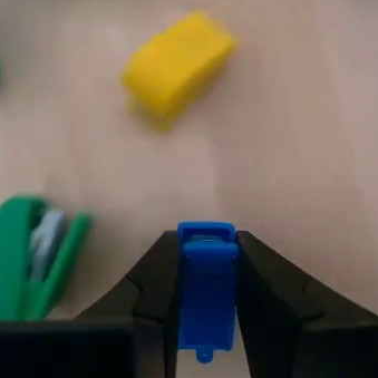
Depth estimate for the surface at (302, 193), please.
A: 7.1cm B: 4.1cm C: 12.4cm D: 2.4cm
C: 12.4cm
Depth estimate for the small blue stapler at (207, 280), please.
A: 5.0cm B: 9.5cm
B: 9.5cm
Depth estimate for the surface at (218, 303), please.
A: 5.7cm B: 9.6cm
B: 9.6cm
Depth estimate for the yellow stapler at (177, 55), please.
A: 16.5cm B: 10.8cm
B: 10.8cm
